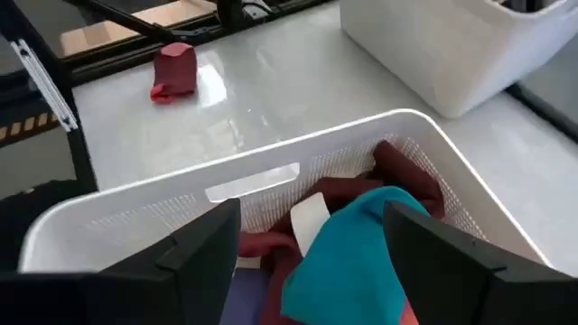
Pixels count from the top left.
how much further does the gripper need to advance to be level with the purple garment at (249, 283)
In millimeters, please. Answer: 151 mm forward.
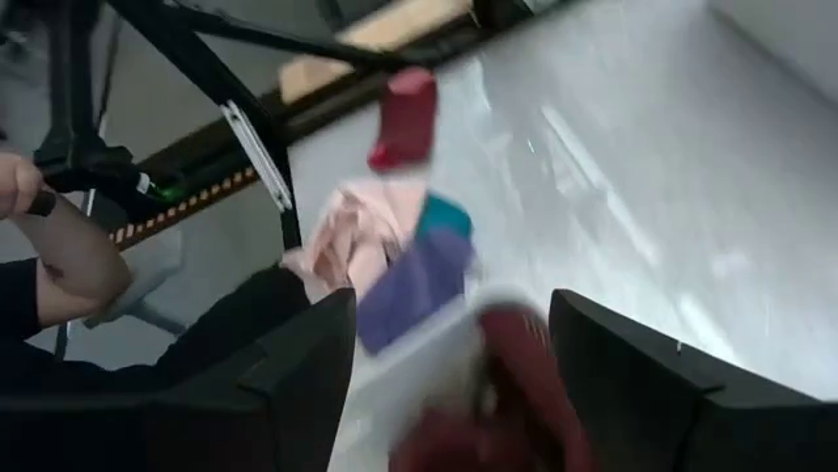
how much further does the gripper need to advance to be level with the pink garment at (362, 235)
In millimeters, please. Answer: 316 mm forward.
